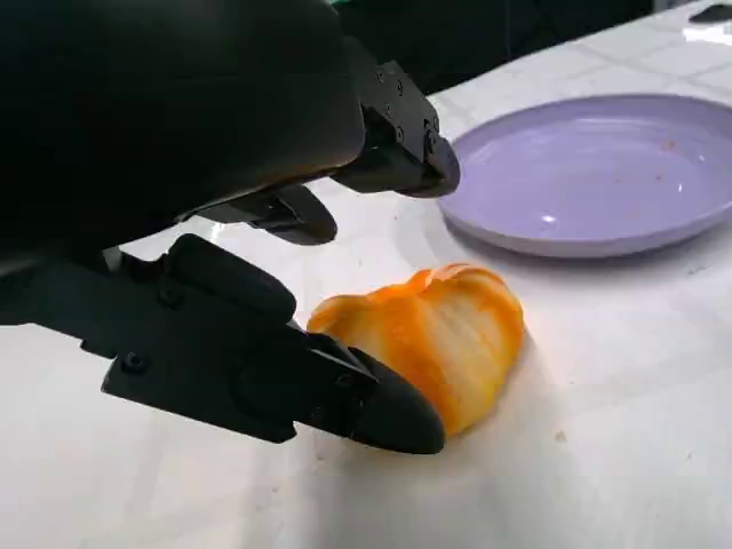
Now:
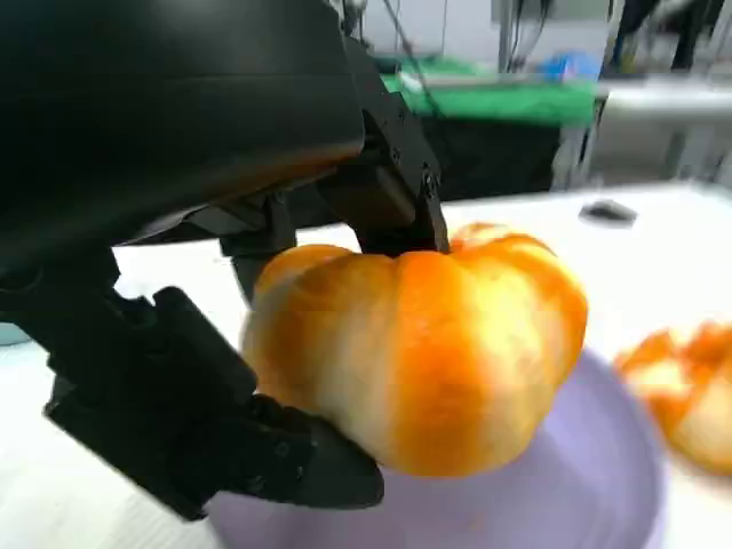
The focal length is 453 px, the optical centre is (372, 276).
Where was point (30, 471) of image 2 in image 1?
[325, 251]
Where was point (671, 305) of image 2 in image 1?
out of view
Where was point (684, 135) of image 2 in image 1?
out of view
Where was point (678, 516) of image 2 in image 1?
out of view
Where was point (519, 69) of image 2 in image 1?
out of view
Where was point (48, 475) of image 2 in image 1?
[337, 250]
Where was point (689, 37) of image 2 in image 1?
out of view
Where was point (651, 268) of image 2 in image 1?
out of view
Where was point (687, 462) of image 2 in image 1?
out of view
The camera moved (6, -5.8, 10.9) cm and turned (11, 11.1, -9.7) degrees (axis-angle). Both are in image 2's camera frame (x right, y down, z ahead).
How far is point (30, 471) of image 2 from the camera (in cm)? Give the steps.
Same point in image 1: (325, 251)
Lens distortion: small
Corrected for the turn = (325, 251) rotated by (-11, -11.1, 9.7) degrees = (231, 323)
Disparity in x = 231 - 30 = 201 px
Pixels from centre = 231 - 372 = -141 px
Depth = (focal length * move right - pixels from centre * move ahead) / disparity = (453 * 6 - (-141) * 10.9) / 201 = (2718 - (-1536.9)) / 201 = 4254.9 / 201 = 21.2 cm
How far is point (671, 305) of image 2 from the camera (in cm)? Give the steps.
Same point in image 1: out of view, so can't triangulate
Estimated depth ~ 34.0 cm
